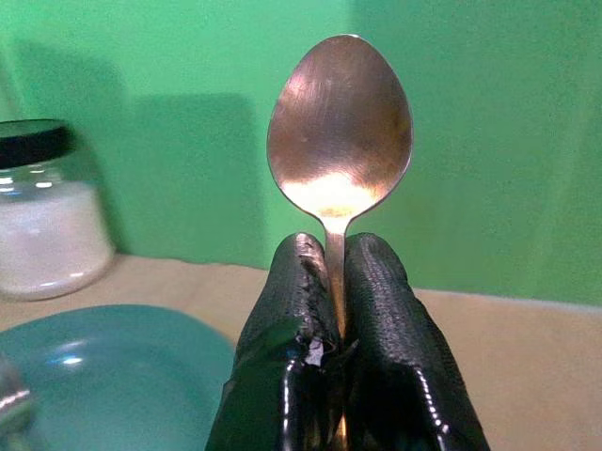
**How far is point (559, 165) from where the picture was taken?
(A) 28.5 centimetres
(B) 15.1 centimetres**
A

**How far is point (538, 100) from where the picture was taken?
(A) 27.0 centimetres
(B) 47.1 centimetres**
A

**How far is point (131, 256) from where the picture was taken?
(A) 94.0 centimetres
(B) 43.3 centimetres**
B

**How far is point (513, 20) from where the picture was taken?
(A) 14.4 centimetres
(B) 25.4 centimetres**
B

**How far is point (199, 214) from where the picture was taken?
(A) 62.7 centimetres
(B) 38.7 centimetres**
B

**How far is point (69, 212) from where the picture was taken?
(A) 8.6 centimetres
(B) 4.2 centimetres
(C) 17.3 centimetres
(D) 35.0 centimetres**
D

